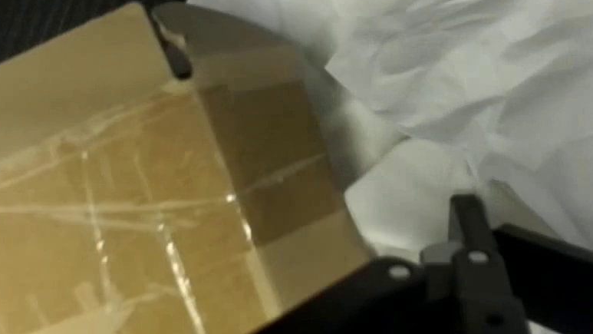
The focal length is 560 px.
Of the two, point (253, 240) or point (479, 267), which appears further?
point (253, 240)

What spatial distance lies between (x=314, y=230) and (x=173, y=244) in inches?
1.73

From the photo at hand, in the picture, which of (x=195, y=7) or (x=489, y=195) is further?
(x=195, y=7)

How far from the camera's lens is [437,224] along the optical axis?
0.574ft

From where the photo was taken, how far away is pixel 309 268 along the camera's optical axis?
0.18m

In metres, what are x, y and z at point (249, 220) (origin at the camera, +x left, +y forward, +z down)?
(0.014, 0.176, 0.016)

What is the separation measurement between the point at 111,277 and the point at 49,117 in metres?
0.06

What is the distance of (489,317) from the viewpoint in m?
0.09

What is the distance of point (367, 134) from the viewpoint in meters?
0.23

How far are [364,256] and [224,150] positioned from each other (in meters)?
0.06

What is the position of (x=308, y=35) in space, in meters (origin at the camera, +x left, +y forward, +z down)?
(-0.005, 0.231, -0.053)

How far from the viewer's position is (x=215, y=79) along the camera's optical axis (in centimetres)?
17.9

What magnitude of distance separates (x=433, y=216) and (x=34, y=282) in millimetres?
131

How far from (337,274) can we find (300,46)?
0.10m

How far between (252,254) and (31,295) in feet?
0.25

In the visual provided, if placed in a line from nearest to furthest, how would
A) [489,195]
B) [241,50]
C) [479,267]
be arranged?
1. [479,267]
2. [489,195]
3. [241,50]

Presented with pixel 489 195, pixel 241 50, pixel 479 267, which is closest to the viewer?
pixel 479 267

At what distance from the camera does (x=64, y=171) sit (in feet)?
0.62

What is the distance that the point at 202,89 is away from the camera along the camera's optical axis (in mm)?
177

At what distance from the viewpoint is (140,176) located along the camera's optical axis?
7.22 inches

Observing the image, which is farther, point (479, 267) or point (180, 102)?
point (180, 102)

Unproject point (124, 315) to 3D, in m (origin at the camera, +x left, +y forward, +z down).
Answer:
(0.054, 0.187, 0.047)

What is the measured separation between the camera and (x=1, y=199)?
197 mm
